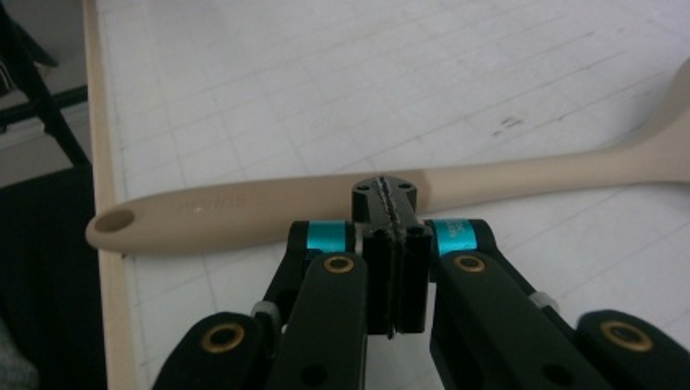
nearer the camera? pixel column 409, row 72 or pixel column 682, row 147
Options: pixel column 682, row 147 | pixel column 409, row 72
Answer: pixel column 682, row 147
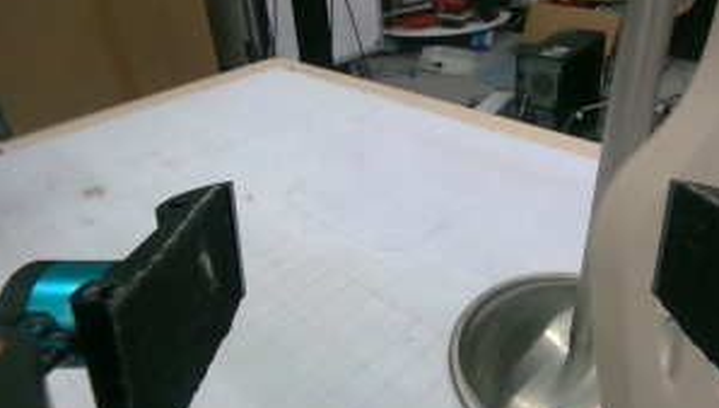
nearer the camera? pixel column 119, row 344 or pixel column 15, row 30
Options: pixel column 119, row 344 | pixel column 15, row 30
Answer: pixel column 119, row 344
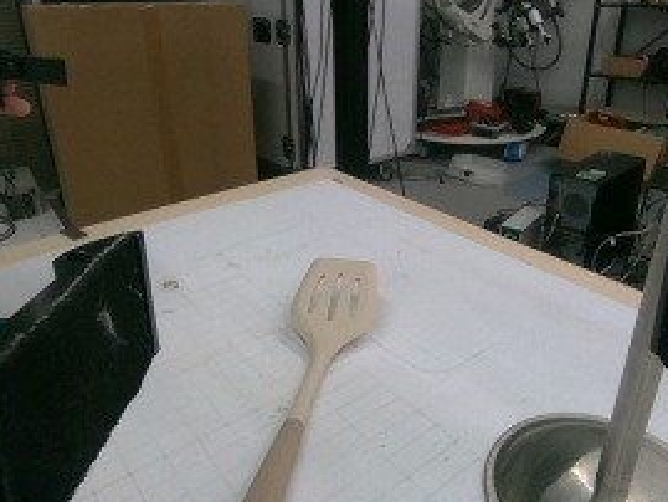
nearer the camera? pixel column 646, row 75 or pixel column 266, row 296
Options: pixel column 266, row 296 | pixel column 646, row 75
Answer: pixel column 266, row 296
